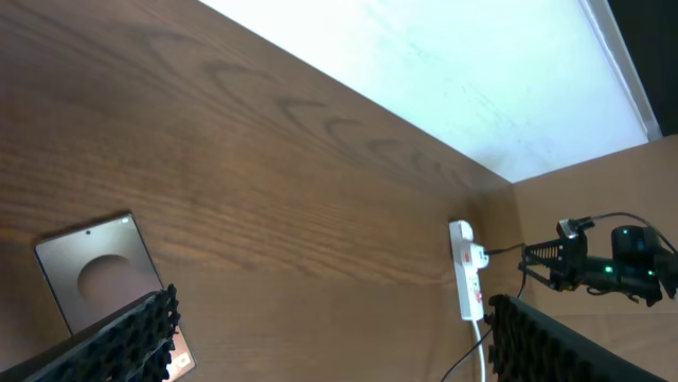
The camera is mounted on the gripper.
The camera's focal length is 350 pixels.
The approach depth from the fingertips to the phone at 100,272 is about 6.6 inches.
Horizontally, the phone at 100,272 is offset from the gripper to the left.
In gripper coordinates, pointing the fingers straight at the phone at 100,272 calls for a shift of 8.4 inches left and 4.9 inches down.
